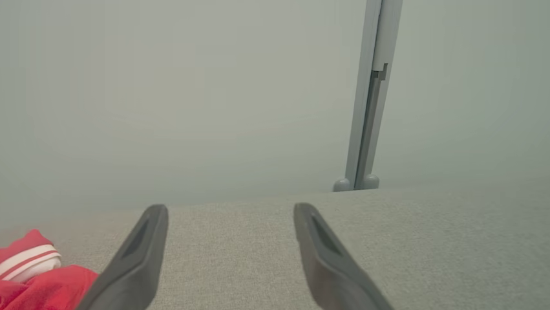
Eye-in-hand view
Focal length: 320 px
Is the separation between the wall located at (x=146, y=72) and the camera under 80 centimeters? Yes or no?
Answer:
Yes.
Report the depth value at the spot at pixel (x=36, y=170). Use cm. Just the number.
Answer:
62.1
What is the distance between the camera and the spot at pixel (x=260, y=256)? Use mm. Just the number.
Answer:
333
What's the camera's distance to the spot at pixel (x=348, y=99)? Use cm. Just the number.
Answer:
72.7
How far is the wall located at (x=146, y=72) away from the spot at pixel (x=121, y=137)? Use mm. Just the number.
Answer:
147
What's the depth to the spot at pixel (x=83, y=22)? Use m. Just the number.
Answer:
0.558
